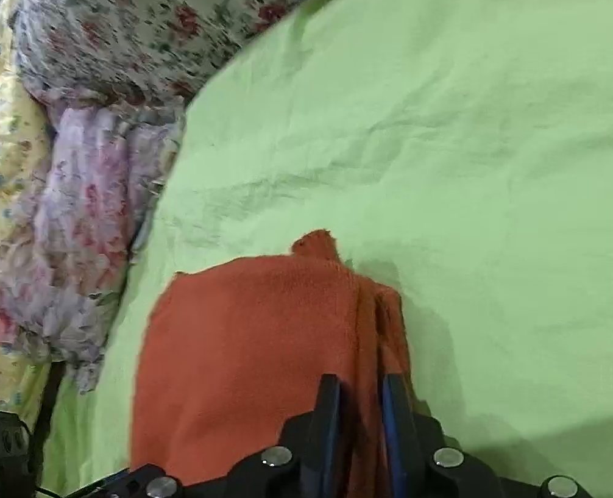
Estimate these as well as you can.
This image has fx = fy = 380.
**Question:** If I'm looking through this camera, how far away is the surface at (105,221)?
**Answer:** approximately 423mm

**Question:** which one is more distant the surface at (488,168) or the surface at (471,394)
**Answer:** the surface at (488,168)

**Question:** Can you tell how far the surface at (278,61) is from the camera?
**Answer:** approximately 281mm

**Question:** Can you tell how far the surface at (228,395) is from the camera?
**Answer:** approximately 142mm

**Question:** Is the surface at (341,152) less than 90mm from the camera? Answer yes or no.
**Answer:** no

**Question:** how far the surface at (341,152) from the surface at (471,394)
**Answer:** approximately 145mm

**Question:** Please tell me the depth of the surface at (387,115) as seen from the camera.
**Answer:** approximately 188mm

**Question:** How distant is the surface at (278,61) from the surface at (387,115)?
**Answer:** approximately 141mm

